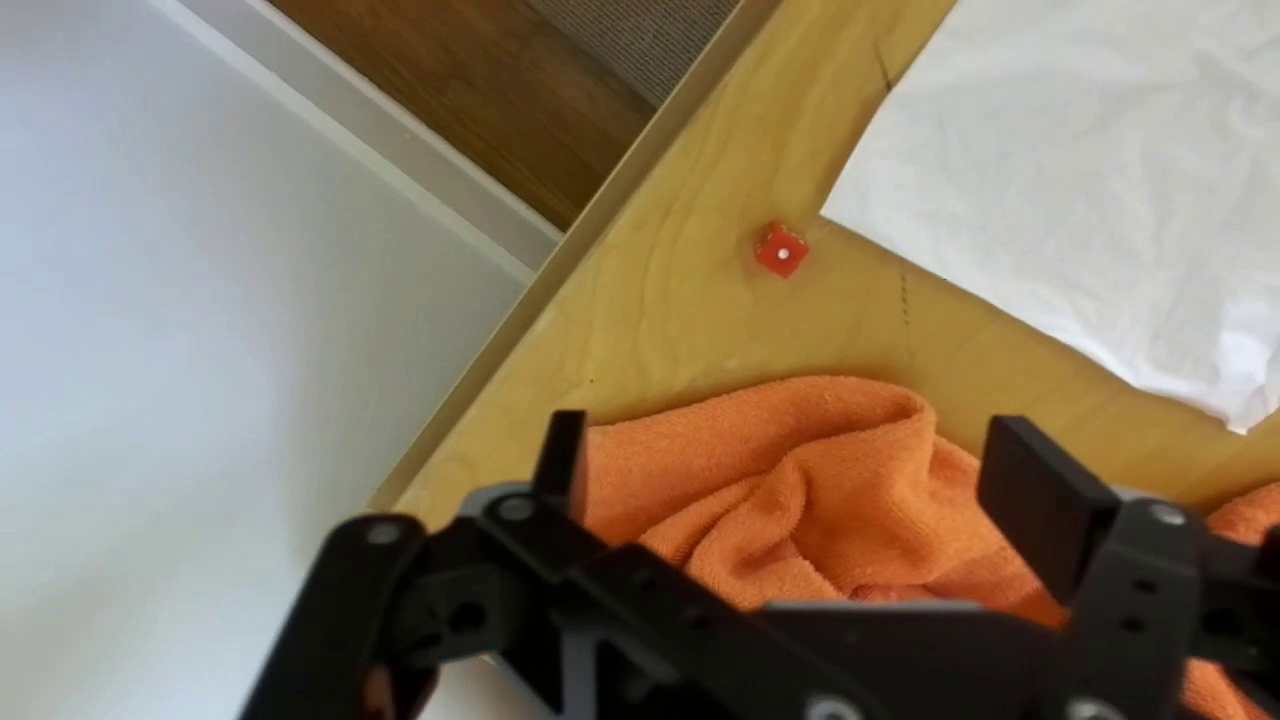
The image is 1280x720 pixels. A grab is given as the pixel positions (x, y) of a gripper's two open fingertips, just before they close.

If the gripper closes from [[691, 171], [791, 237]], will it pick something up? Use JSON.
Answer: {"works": false, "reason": "finger_hits_object"}

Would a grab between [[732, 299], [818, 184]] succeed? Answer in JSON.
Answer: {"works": true}

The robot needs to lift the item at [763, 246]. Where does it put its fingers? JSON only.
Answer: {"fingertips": [[739, 220], [818, 274]]}

